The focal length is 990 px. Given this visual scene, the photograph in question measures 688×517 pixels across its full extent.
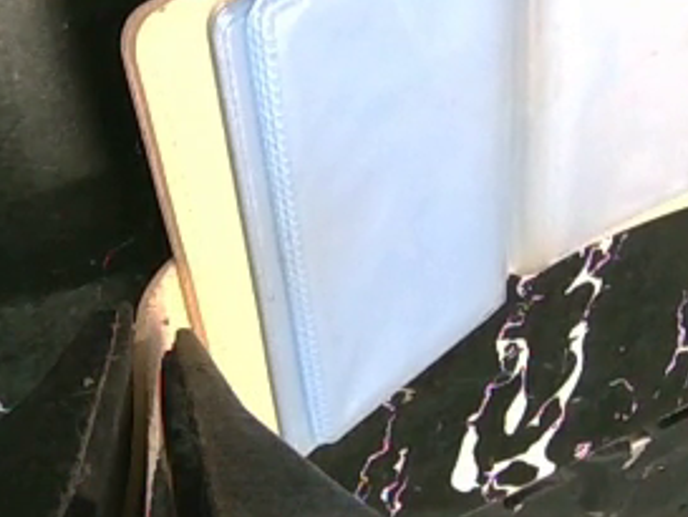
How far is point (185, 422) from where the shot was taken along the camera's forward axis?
0.102 meters

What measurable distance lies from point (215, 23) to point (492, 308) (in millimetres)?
115

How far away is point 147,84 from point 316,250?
0.050 m

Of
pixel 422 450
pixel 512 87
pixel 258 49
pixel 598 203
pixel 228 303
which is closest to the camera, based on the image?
pixel 258 49

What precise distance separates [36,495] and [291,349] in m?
0.100

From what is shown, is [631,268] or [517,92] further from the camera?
[631,268]

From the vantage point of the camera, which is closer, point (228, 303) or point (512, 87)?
point (228, 303)

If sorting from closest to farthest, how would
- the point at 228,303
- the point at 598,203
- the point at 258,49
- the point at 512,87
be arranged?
1. the point at 258,49
2. the point at 228,303
3. the point at 512,87
4. the point at 598,203

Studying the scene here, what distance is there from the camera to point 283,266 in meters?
0.167

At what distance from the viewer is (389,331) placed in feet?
0.653

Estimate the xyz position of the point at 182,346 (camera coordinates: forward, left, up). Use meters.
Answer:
(0.130, 0.021, -0.012)

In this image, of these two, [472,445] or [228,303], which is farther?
[472,445]

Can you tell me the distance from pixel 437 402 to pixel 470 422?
0.018 m

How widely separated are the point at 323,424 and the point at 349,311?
0.082ft

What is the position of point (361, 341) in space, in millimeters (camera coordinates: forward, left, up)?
(194, -3, -16)

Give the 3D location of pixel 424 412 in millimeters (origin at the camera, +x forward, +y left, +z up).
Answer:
(251, -19, -37)

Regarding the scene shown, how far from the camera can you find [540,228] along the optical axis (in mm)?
222

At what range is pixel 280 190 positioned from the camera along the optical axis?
0.158 meters

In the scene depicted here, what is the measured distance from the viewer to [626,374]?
0.297 m

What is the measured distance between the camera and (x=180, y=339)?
0.133 m

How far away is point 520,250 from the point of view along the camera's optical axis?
224 mm

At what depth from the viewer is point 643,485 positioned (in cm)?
34.7

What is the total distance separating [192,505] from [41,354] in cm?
9.9
